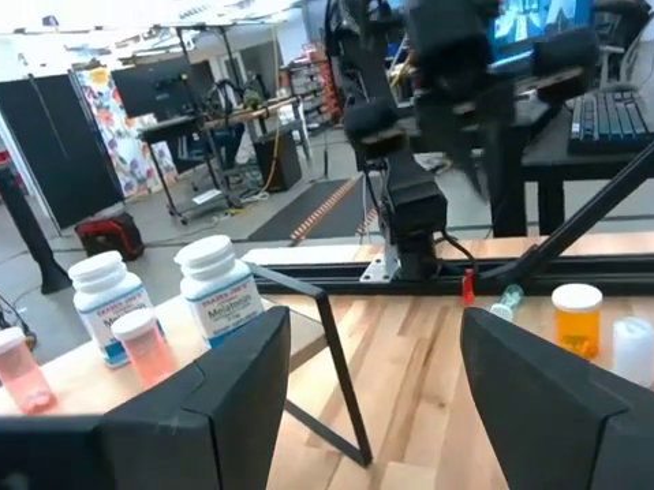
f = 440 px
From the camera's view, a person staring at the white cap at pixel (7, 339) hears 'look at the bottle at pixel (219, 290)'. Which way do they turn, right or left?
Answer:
right
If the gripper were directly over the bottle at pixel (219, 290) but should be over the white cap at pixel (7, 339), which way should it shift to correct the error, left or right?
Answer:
left
